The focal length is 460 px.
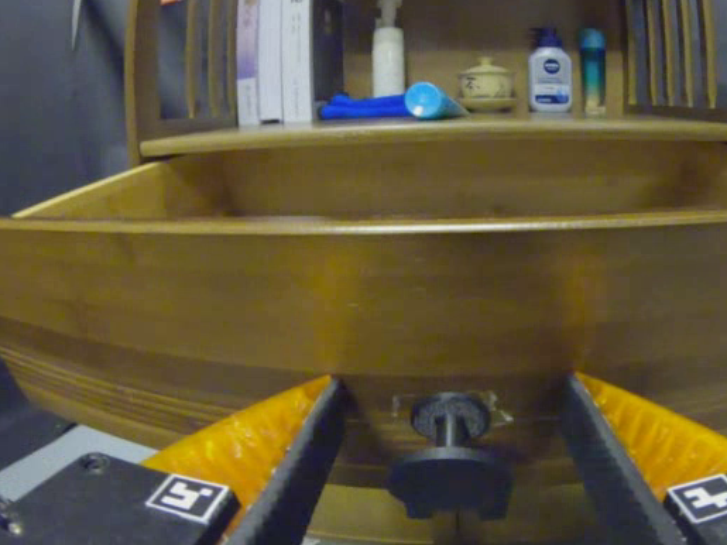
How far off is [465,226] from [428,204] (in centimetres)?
31.0

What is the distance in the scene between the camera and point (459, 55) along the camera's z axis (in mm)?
565

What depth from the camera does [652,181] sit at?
0.364 m

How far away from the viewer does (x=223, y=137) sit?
33.7 centimetres

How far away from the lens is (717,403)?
0.139 m

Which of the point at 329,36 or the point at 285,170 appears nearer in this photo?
the point at 285,170

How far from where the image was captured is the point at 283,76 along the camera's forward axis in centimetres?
48.1

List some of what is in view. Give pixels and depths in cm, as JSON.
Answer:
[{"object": "blue cloth", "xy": [364, 108], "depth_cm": 49.7}, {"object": "small lidded jar", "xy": [487, 82], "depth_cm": 51.2}, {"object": "pulled-out drawer", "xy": [449, 284], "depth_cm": 13.0}, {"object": "white pump bottle", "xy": [390, 44], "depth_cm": 53.9}, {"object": "teal bottle", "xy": [592, 69], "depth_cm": 51.9}, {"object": "countertop", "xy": [449, 133], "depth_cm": 29.2}]

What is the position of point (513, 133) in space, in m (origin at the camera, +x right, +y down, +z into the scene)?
(0.099, -0.107, 0.281)

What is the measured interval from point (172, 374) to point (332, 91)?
510mm

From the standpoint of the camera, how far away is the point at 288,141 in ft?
1.036

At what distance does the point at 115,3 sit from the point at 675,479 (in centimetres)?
137.7

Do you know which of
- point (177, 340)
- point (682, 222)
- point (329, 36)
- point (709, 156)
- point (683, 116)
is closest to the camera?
point (682, 222)

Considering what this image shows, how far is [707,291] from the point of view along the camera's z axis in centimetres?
11.7

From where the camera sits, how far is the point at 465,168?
1.303ft

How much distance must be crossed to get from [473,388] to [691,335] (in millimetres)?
79

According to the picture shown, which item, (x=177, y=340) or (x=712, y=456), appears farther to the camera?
(x=177, y=340)

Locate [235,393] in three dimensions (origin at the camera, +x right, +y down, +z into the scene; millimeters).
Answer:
(-53, 56, 171)
